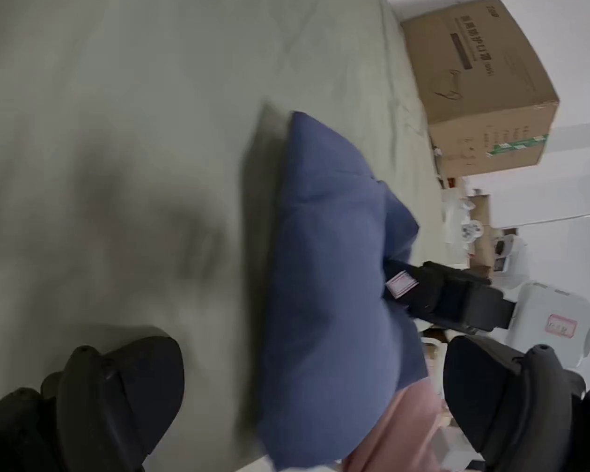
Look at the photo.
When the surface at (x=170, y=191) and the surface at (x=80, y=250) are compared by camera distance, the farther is the surface at (x=170, y=191).
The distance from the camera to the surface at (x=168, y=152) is one hundred three millimetres.
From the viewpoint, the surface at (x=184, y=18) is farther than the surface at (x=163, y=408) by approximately thirty-four millimetres.
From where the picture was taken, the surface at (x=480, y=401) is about fifty-nine millimetres away.
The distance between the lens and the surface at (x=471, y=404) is sixty-three millimetres.
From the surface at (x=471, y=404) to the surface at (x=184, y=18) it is two hundred twelve millimetres.
